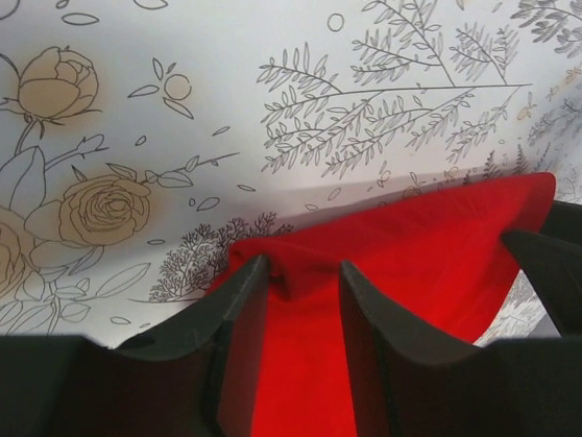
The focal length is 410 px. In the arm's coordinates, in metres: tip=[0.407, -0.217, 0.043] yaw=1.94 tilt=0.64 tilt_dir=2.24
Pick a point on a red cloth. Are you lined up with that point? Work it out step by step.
Red cloth: at (431, 248)
Spot straight below the gripper: (280, 244)
Error right in the picture ≈ 0.085 m
Error up in the picture ≈ -0.041 m
Picture right, in the arm's axes = (cos(yaw), sin(yaw)) = (cos(1.94), sin(1.94)) = (-0.361, 0.933)
Picture up, in the arm's axes = (-sin(yaw), cos(yaw)) = (-0.933, -0.361)
Move = error right × picture right + error up × picture up = 0.085 × (-0.361, 0.933) + (-0.041) × (-0.933, -0.361) = (0.008, 0.094) m
Goal = tip + move = (0.407, -0.217) + (0.008, 0.094) = (0.415, -0.123) m
Distance to move = √(0.008² + 0.094²) = 0.094 m
Lined up (within 0.02 m)? 0.094 ≥ 0.02, so no
